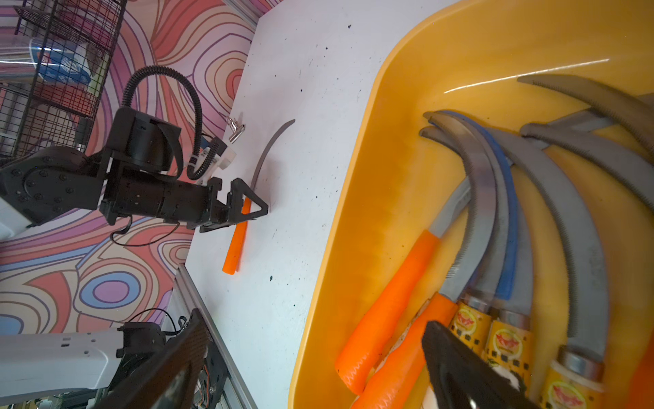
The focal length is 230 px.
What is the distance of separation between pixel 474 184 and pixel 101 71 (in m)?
0.60

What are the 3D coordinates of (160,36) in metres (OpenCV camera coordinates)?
(-0.383, -0.386, 0.561)

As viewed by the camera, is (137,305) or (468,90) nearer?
(468,90)

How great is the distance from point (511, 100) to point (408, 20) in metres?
0.17

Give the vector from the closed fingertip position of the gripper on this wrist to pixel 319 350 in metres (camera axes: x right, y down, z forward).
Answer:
(0.002, 0.072, 0.110)

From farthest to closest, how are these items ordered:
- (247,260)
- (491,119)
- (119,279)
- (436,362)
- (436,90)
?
(119,279) > (247,260) > (436,90) > (491,119) > (436,362)

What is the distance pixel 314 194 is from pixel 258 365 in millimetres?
253

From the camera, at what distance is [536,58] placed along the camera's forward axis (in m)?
0.17

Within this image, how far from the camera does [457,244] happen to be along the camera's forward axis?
19.4 cm

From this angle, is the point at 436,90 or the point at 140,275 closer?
the point at 436,90

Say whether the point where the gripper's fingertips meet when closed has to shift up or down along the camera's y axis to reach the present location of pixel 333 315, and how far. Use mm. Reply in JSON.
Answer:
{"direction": "down", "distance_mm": 44}

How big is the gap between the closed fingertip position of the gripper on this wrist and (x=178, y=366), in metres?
0.05

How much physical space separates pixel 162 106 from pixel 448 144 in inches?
26.43

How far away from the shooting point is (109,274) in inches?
23.13

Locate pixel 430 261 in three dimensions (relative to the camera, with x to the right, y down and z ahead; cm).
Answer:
(10.0, 4.7, 20.2)

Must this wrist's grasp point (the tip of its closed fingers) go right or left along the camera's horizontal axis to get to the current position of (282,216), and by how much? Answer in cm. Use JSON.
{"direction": "left", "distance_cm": 5.8}

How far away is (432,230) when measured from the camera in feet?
0.66

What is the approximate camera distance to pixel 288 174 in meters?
0.40

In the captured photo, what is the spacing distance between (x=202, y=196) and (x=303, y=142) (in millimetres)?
177

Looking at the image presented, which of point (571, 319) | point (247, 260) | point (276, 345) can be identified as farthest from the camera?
point (247, 260)

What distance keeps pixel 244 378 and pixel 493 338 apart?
14.08 inches

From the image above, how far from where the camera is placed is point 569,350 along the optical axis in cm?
13.2

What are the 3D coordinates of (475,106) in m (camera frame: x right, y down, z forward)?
(0.143, -0.083, 0.206)

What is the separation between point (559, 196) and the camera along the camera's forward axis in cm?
15.2

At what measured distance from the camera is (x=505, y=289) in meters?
0.16

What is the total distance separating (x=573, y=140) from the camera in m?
0.15

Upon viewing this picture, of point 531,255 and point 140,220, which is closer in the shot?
point 531,255
